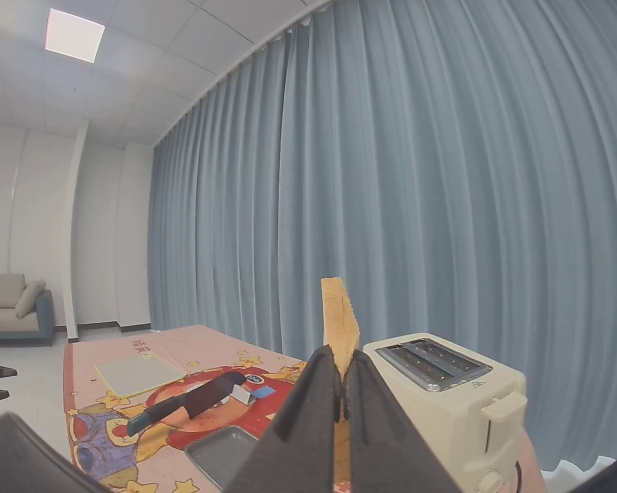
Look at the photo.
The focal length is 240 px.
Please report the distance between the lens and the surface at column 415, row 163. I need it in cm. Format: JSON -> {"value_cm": 91.1}
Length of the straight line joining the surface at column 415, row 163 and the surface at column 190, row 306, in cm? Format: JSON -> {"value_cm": 234.3}
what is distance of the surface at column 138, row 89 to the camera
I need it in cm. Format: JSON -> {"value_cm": 210.0}
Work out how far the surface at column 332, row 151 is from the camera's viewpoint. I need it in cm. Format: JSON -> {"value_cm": 123.8}
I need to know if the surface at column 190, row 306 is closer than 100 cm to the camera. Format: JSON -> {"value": false}
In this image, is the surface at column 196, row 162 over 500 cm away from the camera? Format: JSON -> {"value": false}
